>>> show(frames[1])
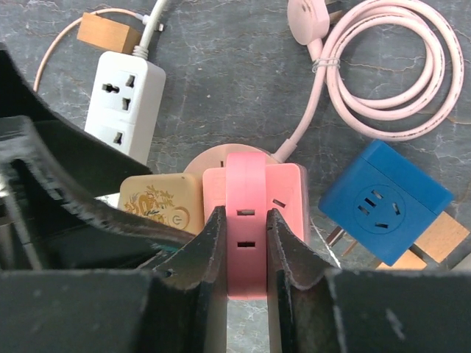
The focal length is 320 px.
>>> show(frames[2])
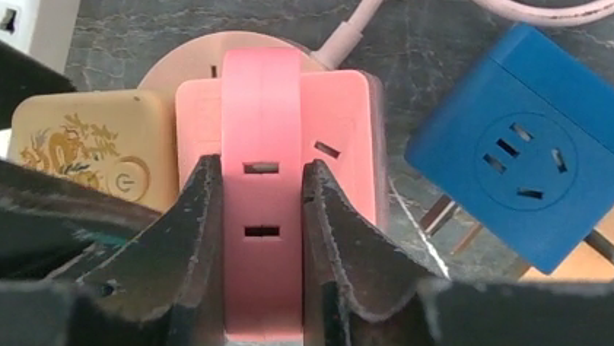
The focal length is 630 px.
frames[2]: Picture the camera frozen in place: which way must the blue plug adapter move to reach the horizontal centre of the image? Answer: left
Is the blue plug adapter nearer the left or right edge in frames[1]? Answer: right
